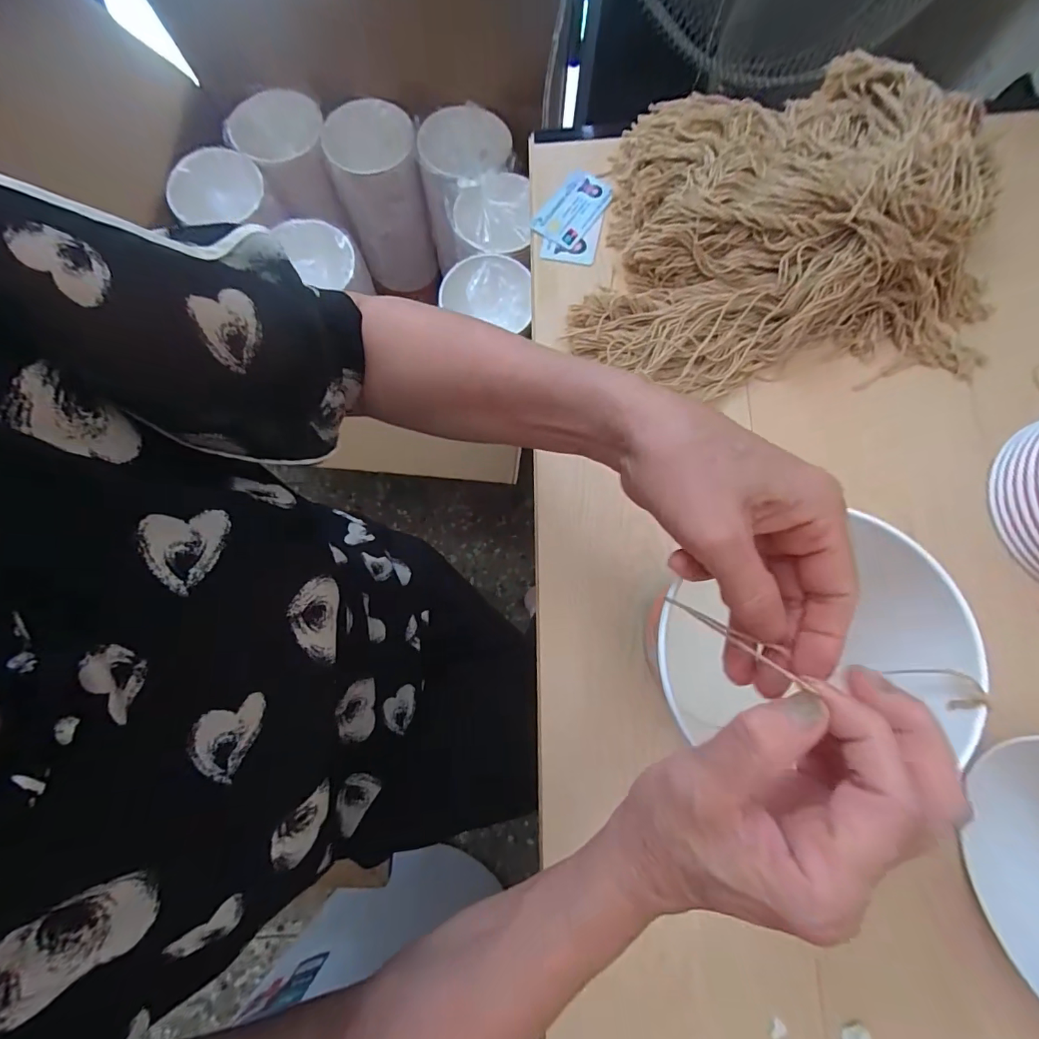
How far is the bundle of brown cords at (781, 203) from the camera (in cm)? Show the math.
Endpoints: (567, 312), (986, 312)
Actual size ≈ 37.8 cm
Size in the image = 986 - 567 = 419 px
Focal length ≈ 450 px
Depth = focal length * actual size / size in the image = 450 * 37.8 / 419 = 40.6 cm
